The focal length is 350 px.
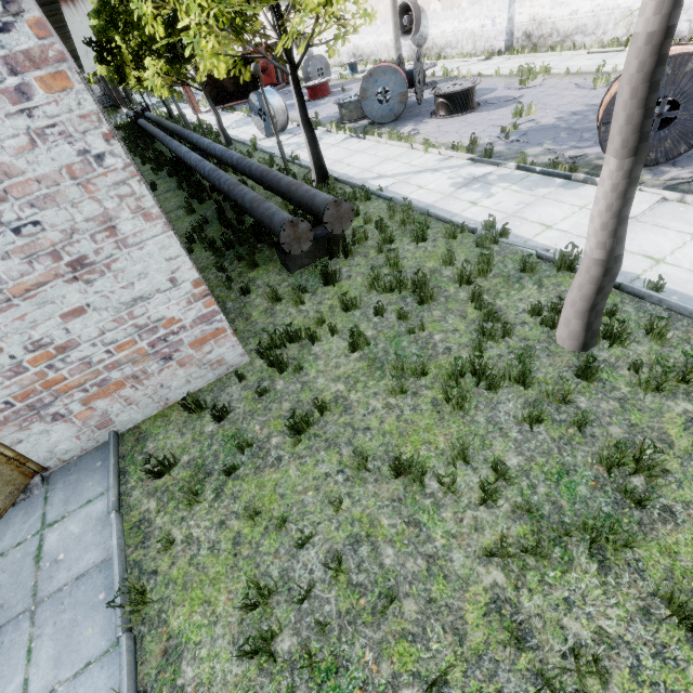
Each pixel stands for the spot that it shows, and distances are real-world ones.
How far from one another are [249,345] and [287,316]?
3.14 ft

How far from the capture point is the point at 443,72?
19.7 meters

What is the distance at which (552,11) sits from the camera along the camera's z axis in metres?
17.4

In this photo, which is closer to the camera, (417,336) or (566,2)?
(417,336)

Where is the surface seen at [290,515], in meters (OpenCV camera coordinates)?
(-0.66, 2.02, 4.12)

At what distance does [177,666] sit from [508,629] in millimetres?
3123

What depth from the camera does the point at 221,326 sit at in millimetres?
5609

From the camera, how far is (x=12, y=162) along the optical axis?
3482 mm

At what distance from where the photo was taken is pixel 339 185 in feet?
37.4

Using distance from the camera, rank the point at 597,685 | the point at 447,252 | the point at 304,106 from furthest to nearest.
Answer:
the point at 304,106
the point at 447,252
the point at 597,685

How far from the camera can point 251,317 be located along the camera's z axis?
718 cm

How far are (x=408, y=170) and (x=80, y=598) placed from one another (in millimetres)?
12118

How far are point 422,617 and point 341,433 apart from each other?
7.15 feet

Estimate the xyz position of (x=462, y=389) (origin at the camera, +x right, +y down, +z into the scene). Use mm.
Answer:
(1499, 551, 4461)

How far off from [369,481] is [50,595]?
399 cm

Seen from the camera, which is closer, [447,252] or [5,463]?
[5,463]

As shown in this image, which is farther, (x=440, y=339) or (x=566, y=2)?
(x=566, y=2)

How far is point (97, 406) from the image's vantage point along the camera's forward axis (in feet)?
17.2

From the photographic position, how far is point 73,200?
387 cm

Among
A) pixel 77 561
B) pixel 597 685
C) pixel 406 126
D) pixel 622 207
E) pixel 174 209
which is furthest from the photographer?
pixel 406 126

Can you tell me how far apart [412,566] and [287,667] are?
143cm

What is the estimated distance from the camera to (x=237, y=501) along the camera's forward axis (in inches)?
173

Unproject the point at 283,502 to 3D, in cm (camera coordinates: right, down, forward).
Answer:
(-78, 192, 425)
